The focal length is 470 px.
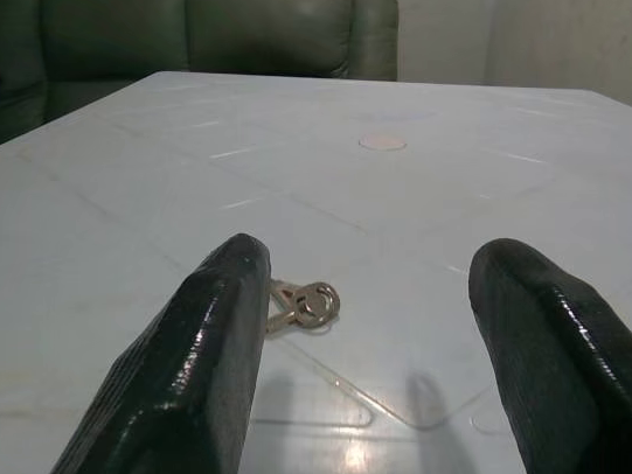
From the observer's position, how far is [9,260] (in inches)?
11.51

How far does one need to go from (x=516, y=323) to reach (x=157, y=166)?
41.1 cm

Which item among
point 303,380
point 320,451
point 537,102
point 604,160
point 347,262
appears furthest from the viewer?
point 537,102

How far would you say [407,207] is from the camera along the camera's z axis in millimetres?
367

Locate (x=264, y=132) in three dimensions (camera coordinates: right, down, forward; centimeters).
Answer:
(-5.9, -11.9, 54.5)

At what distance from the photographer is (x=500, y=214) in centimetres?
35.8

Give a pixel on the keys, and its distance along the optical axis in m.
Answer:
(304, 304), 0.246 m

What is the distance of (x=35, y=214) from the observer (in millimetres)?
351

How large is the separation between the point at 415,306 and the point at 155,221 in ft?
0.642

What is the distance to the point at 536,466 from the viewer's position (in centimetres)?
7.4

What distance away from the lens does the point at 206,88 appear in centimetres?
78.6

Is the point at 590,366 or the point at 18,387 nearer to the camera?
the point at 590,366

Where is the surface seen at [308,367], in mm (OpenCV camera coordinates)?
(-3, 58, 214)

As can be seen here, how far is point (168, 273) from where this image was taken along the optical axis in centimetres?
28.1

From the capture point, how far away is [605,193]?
398 millimetres

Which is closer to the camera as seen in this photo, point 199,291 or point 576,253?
point 199,291

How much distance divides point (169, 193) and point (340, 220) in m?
0.143

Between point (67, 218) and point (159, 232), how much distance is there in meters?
0.073
